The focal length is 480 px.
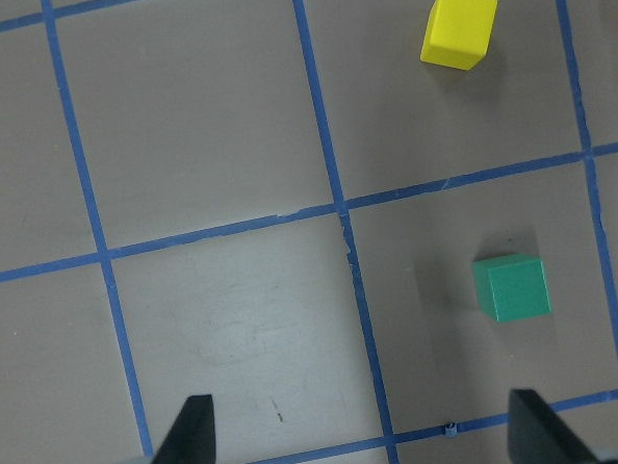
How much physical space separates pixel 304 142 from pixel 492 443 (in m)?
0.351

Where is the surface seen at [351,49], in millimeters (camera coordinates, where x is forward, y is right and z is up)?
(459, 40, 174)

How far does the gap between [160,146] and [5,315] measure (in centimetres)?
23.1

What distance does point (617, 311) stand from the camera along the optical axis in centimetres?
46.3

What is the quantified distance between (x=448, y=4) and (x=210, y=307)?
35.1cm

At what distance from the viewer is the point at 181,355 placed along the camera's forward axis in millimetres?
483

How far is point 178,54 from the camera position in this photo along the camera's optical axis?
18.35 inches

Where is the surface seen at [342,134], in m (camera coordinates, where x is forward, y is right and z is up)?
(0.464, 0.033, 0.094)

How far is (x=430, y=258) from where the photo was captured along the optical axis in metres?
0.467

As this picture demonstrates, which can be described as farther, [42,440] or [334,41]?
[42,440]

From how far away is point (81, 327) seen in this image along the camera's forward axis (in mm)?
486

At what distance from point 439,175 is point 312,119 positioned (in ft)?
0.439

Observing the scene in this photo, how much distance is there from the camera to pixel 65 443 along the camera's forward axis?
0.493 m

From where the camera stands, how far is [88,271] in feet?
1.581

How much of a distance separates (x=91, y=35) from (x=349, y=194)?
0.292m

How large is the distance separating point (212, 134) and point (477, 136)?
0.254 m

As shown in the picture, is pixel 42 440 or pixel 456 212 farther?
pixel 42 440

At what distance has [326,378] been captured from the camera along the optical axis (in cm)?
47.8

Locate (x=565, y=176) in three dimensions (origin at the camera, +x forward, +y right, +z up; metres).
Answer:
(0.457, 0.246, 0.054)

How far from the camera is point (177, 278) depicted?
47.9 cm
